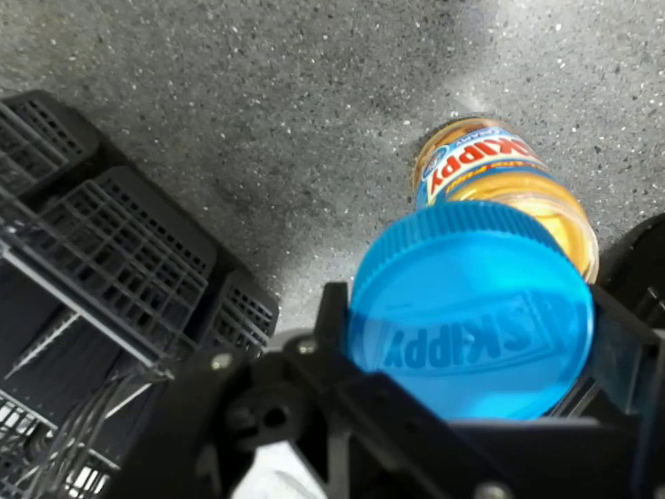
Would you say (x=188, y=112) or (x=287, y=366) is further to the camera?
(x=188, y=112)

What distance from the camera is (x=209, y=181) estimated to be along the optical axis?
0.332 metres

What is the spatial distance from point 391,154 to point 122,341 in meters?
0.183

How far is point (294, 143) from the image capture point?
316 mm

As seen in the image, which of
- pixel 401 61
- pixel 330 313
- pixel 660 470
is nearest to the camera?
pixel 660 470

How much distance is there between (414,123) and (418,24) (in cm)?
5.4

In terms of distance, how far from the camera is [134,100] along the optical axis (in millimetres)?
311

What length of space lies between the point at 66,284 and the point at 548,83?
10.80 inches

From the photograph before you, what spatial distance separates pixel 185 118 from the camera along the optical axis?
0.314m

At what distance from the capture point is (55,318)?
292 mm

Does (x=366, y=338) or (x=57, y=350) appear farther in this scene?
(x=57, y=350)

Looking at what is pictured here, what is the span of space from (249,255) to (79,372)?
12.3 cm

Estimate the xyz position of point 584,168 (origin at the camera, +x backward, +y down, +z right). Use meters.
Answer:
(-0.310, -0.051, 0.159)

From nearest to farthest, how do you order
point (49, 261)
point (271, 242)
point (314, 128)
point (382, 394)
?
point (382, 394) < point (49, 261) < point (314, 128) < point (271, 242)

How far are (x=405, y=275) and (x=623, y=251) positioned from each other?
0.257 metres

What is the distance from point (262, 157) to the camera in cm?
32.2

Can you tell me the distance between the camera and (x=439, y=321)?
5.89 inches

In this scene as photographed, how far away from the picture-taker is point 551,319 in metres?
0.145

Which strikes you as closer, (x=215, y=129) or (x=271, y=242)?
(x=215, y=129)

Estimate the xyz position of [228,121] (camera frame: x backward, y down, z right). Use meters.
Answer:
(-0.313, -0.077, -0.063)

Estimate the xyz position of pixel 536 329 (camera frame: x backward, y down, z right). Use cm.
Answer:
(-14.7, 2.4, 6.0)

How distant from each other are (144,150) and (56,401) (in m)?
0.153

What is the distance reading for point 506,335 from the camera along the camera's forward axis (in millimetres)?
149
